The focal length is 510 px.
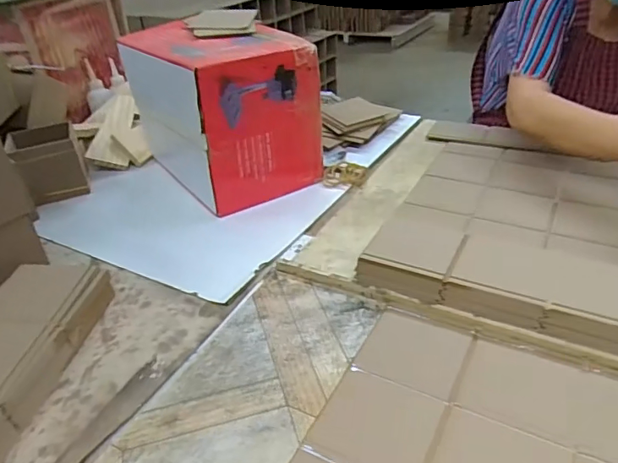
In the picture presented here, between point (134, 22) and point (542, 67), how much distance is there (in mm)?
1662

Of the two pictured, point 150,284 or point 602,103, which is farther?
point 602,103

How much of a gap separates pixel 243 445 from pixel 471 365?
24.6 centimetres

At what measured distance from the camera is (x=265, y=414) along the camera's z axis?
19.87 inches

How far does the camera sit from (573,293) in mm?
568

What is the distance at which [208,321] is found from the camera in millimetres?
636

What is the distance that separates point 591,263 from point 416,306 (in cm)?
23.5

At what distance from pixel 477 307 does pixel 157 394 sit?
37.0 centimetres

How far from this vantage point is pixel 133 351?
23.65 inches

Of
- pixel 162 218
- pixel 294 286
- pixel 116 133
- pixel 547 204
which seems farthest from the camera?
pixel 116 133

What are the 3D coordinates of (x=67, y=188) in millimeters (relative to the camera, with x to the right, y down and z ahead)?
(-450, -79, 936)

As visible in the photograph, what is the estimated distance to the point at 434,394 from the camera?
505mm

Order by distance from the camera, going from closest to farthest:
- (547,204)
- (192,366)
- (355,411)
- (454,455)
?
(454,455), (355,411), (192,366), (547,204)

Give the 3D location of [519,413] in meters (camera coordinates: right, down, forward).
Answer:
(0.199, 0.172, 0.480)

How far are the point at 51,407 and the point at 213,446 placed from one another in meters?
0.194

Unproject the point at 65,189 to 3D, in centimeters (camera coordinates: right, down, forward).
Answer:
(-45.3, -7.8, 93.7)

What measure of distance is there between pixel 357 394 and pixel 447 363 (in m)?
0.103

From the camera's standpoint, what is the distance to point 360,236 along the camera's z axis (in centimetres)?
75.0

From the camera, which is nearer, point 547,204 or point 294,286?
point 294,286

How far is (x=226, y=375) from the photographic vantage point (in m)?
0.553

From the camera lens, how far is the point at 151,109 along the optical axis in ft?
3.058

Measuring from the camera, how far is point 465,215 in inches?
30.52

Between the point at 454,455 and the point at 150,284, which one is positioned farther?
the point at 150,284
